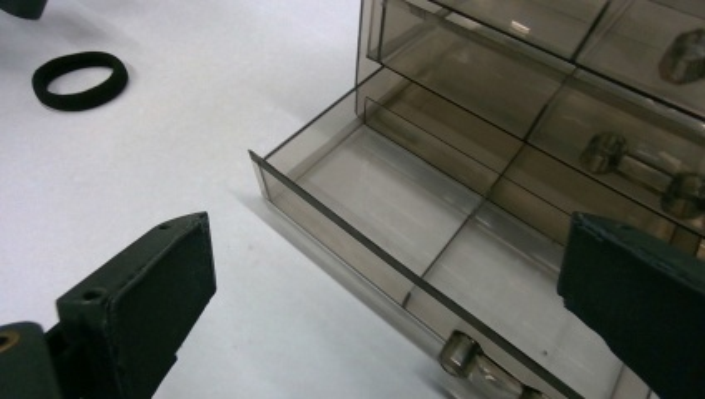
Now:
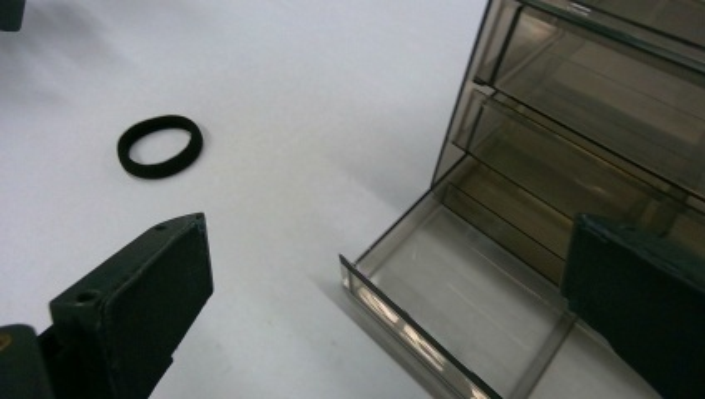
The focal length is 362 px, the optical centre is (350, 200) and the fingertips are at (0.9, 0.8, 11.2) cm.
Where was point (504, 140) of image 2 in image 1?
[421, 50]
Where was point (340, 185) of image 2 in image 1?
[266, 113]
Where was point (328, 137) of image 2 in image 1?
[257, 72]
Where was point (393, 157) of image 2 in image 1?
[321, 88]
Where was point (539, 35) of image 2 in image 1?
out of view
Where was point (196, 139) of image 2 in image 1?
[120, 75]
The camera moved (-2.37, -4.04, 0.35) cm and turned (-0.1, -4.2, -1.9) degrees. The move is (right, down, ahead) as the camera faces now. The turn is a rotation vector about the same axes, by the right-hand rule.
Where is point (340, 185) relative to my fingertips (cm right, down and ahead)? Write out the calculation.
In image 1: (266, 113)
Lens distortion: small
Without the rotation = (266, 113) rotated by (0.1, 4.2, 1.9) degrees = (296, 111)
Shift in y = 111 - 185 = -74 px
Pixels from centre = 111 - 200 = -89 px
Depth = (focal length × move down - pixels from centre × move ahead) / shift = (362 × (-4.04) - (-89) × 0.35) / (-74) = (-1462.48 - (-31.15)) / (-74) = -1431.33 / (-74) = 19.3 cm
Right of the camera = (x - centre x) × depth / focal length = (340 - 350) × 19.3 / 362 = -0.5 cm
Down from the camera = (y - centre y) × depth / focal length = (185 - 200) × 19.3 / 362 = -0.8 cm
From the fingertips = (right, down, depth) - fingertips = (-0.5, -0.8, 19.3) - (0.9, 0.8, 11.2) = (-1.4, -1.6, 8.1) cm
Between the fingers? no
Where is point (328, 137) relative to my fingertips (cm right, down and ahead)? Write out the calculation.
In image 1: (257, 72)
Lens distortion: small
Without the rotation = (257, 72) rotated by (0.1, 4.2, 1.9) degrees = (289, 71)
Shift in y = 71 - 137 = -66 px
Pixels from centre = 71 - 200 = -129 px
Depth = (focal length × move down - pixels from centre × move ahead) / shift = (362 × (-4.04) - (-129) × 0.35) / (-66) = (-1462.48 - (-45.15)) / (-66) = -1417.33 / (-66) = 21.5 cm
Right of the camera = (x - centre x) × depth / focal length = (328 - 350) × 21.5 / 362 = -1.3 cm
Down from the camera = (y - centre y) × depth / focal length = (137 - 200) × 21.5 / 362 = -3.7 cm
From the fingertips = (right, down, depth) - fingertips = (-1.3, -3.7, 21.5) - (0.9, 0.8, 11.2) = (-2.2, -4.5, 10.3) cm
Between the fingers? no
